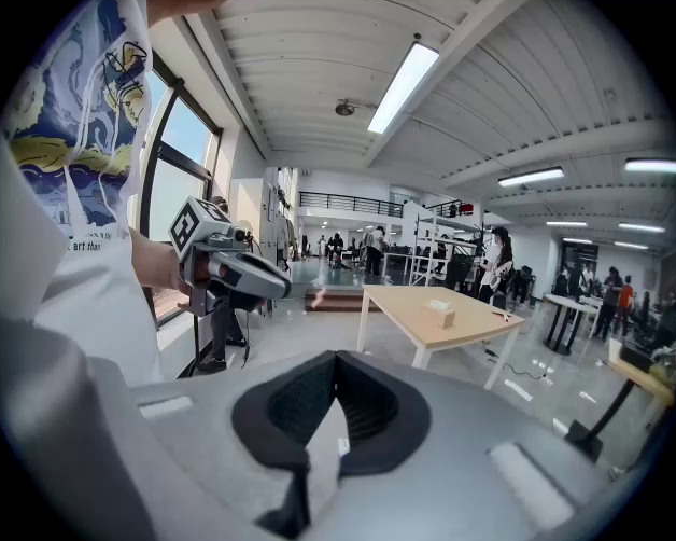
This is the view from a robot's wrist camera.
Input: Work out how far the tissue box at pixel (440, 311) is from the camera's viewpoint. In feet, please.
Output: 2.4
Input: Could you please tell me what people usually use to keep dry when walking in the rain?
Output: An umbrella or raincoat
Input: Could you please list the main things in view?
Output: In view are a wooden-topped table with a small box on it, a handheld gripper device, windows, ceiling lights, a railing and several people.
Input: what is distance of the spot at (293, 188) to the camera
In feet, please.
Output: 15.5
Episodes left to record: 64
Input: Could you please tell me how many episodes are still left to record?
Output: 64 episodes
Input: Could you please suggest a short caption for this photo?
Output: Busy indoor workspace with handheld gripper
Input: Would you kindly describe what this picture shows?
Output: A fisheye view of a large, bright indoor workspace shows a light wooden table in the middle, a person holding a gripper device on the left, and other people in the background.
